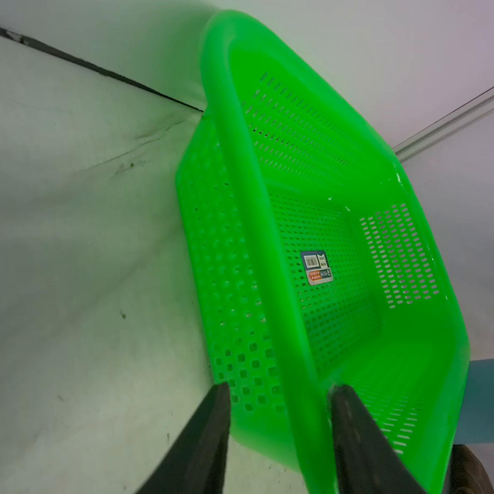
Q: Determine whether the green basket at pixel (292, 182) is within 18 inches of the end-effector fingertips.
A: yep
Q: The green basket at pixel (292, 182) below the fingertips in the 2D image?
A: nope
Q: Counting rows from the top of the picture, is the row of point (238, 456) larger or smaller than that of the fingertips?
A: larger
